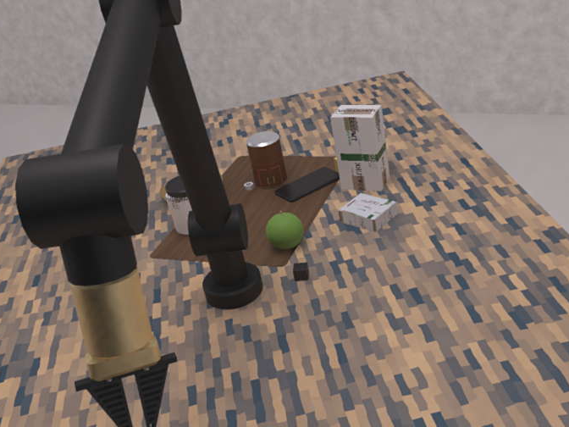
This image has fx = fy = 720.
<question>Quick one: depth of the spot at pixel x=342, y=146?</question>
<answer>1.48 m.</answer>
<question>What's the range from the camera to the can at x=267, y=159?</question>
<answer>1.56 m.</answer>
<question>Looking at this photo, would you say the spot at pixel x=498, y=352 is nearer to the camera than the box at x=361, y=146? Write 1 for yes and 0 for no.</question>
<answer>1</answer>
<question>What is the depth value of the phone at x=307, y=185?</question>
<answer>1.57 m.</answer>
<question>which of the spot at pixel x=261, y=242 and the spot at pixel x=163, y=190 does the camera see from farther away</question>
<answer>The spot at pixel x=163, y=190.</answer>
<question>distance the spot at pixel x=261, y=242 and the can at x=267, y=159</question>
<answer>0.23 m.</answer>
